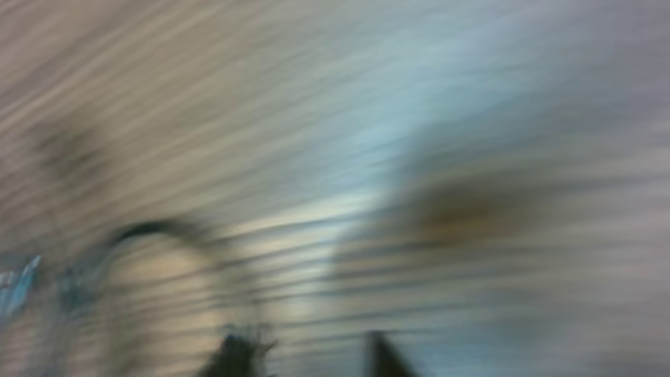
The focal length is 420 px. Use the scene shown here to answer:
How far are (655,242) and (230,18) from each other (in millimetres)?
161

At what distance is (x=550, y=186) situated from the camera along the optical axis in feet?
0.441

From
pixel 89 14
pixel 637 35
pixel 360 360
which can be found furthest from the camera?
pixel 89 14

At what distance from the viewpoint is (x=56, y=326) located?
0.190 m

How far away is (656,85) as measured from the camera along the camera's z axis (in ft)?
0.414

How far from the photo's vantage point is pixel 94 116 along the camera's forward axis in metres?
0.177

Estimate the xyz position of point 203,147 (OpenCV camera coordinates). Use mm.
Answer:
(-53, -16, 165)

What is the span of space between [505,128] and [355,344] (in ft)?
0.300

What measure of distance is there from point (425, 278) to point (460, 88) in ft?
0.213

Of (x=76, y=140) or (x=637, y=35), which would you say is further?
(x=76, y=140)

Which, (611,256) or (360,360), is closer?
(611,256)

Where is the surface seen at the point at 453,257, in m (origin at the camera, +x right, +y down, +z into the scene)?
(0.040, 0.023, 0.143)

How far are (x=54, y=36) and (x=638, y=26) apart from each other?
22.1 centimetres

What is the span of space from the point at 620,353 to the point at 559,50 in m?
0.095

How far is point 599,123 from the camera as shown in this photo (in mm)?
130

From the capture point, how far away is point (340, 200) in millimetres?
152

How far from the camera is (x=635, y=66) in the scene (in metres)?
0.127

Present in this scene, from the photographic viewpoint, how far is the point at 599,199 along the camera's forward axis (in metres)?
0.131

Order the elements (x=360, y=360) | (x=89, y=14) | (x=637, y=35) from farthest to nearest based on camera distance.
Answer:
1. (x=89, y=14)
2. (x=360, y=360)
3. (x=637, y=35)

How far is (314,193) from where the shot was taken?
0.154m

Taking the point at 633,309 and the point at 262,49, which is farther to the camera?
the point at 262,49

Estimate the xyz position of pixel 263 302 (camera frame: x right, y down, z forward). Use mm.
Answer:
(-28, 45, 162)

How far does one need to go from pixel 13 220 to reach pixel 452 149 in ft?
0.665
